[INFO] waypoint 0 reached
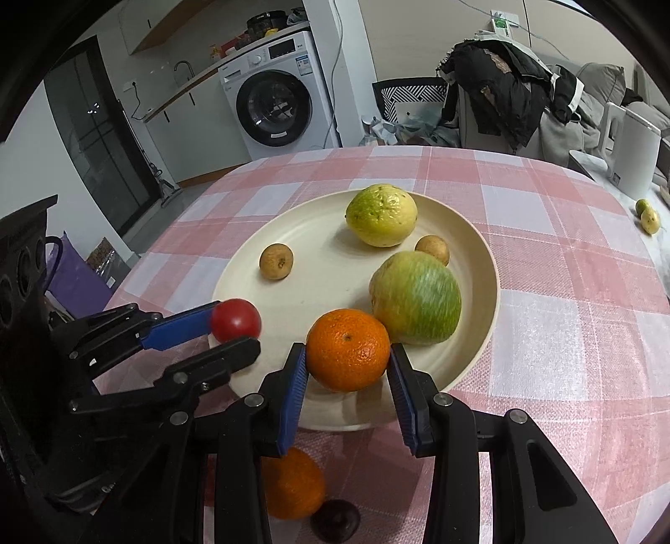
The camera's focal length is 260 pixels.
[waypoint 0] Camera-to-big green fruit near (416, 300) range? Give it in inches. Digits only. 4.6
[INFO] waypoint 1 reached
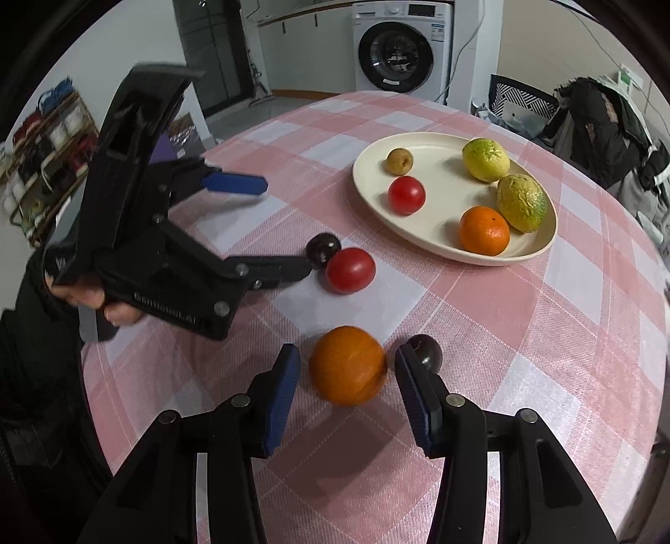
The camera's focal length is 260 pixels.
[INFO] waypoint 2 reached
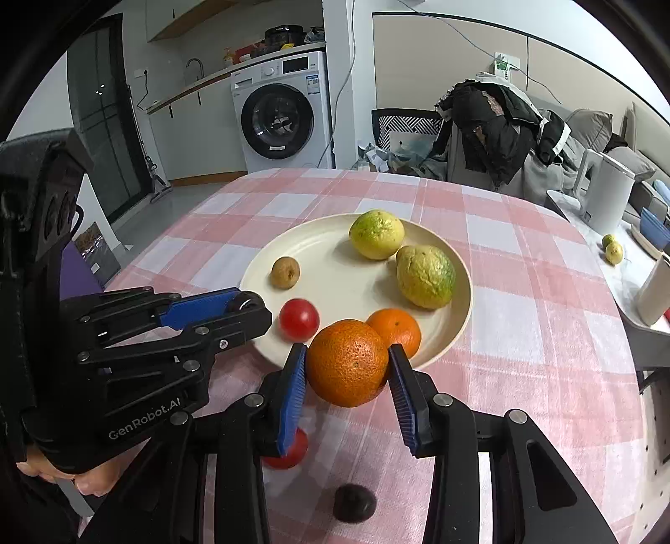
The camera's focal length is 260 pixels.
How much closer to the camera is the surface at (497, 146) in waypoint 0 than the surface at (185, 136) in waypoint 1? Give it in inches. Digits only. 14.0
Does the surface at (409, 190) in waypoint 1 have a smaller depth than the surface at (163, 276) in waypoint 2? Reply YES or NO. YES.
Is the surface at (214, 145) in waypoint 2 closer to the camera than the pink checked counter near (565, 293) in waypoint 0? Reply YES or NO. NO.
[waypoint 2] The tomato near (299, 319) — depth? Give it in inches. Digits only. 7.0
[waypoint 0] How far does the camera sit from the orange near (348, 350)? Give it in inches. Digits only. 4.1
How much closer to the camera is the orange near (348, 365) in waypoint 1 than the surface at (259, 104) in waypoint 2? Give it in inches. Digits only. 40.4
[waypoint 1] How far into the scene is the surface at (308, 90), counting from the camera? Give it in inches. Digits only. 65.2
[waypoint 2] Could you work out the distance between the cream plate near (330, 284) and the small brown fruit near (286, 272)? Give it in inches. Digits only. 1.7
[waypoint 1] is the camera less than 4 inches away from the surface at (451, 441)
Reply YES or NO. YES.
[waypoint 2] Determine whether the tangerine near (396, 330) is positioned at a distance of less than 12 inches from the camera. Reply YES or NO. YES.
